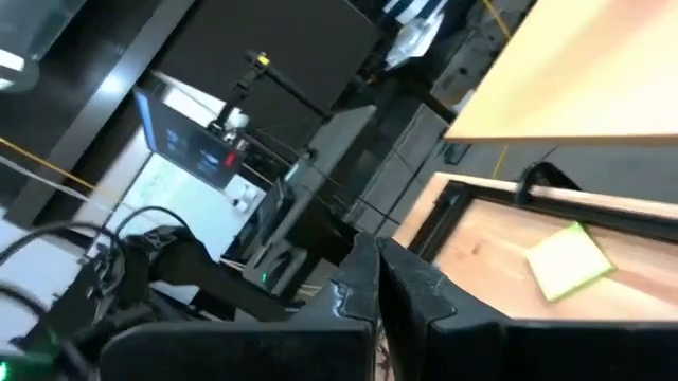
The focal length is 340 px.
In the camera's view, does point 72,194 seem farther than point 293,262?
Yes

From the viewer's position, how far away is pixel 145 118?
987mm

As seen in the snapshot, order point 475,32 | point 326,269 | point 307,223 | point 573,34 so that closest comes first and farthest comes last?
1. point 573,34
2. point 307,223
3. point 326,269
4. point 475,32

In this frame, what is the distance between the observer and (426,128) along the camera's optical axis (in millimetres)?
2814

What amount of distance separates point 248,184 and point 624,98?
2.30 meters

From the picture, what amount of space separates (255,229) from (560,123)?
228.6 centimetres

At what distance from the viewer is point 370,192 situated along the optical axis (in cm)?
303.7

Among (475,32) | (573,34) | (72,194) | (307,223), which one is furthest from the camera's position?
(475,32)

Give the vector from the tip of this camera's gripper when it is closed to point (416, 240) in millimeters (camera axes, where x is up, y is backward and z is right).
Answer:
(-78, -566, 127)

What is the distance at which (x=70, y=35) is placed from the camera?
8.014 feet

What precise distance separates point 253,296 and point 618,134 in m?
0.59

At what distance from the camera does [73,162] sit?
2.46m

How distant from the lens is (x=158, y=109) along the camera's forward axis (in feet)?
2.95

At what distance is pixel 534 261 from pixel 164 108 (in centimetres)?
88.7

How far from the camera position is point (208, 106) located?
8.861ft

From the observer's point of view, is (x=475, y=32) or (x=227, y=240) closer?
(x=227, y=240)

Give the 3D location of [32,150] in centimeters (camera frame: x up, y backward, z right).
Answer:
(28.7, -238.8, -221.3)

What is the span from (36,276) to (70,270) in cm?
18.7

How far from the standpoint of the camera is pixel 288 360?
3.5 cm

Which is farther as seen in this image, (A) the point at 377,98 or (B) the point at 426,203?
(A) the point at 377,98

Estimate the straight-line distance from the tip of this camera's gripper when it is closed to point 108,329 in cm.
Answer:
26.7

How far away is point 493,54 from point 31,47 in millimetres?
3228

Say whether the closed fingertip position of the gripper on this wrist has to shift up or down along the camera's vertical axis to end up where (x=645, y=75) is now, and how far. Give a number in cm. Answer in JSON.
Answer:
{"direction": "up", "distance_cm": 18.4}

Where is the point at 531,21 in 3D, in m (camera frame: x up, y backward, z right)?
(0.439, -0.878, 0.476)

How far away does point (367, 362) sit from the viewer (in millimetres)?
36

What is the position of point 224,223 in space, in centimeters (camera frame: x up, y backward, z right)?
(-23.5, -249.6, -89.4)

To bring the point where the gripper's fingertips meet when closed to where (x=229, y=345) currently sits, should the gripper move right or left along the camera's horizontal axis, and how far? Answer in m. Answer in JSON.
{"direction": "left", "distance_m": 0.022}
